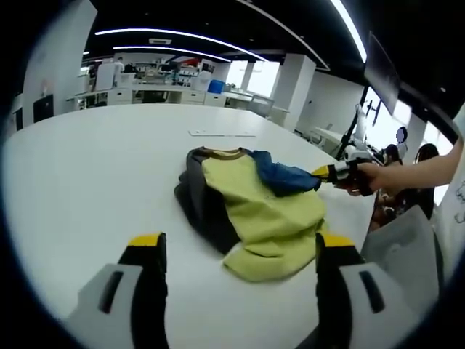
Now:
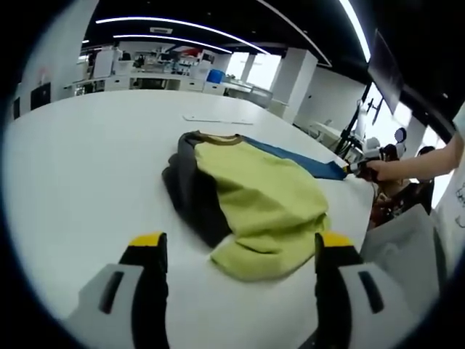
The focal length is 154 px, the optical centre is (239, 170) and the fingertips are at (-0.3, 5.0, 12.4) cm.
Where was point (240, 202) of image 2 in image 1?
[247, 213]
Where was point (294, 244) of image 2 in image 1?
[296, 248]
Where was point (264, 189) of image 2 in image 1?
[267, 201]
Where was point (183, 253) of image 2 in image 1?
[197, 260]
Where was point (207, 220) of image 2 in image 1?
[218, 231]
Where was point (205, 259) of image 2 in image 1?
[219, 264]
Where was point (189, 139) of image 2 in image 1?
[195, 156]
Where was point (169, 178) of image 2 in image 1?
[181, 195]
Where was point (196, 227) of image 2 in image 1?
[209, 237]
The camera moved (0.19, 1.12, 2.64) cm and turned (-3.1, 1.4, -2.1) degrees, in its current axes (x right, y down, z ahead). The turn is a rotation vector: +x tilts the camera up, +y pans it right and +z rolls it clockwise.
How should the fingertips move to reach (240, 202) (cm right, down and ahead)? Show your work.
Same point in image 1: (247, 213)
Lens distortion: small
Without the rotation = (247, 213) rotated by (3.1, -1.4, 2.1) degrees = (242, 204)
Parallax in x = 242 − 240 = 2 px, too small to triangulate
Estimated depth ≈ 20.8 cm
Right of the camera = (x − centre x) × depth / focal length = (240 − 239) × 20.8 / 154 = 0.1 cm
Down from the camera = (y − centre y) × depth / focal length = (202 − 170) × 20.8 / 154 = 4.3 cm
From the fingertips = (right, down, depth) − fingertips = (0.1, 4.3, 20.8) − (-0.3, 5.0, 12.4) = (0.4, -0.7, 8.4) cm
Between the fingers? no
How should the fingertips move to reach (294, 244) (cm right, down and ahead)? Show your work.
Same point in image 1: (296, 248)
Lens distortion: too large to triangulate
Estimated depth ≈ 18.3 cm
Right of the camera ≈ 7.6 cm
Down from the camera ≈ 10.2 cm
From the fingertips = (right, down, depth) − fingertips = (7.6, 10.2, 18.3) − (-0.3, 5.0, 12.4) = (7.9, 5.2, 5.9) cm
Between the fingers? no
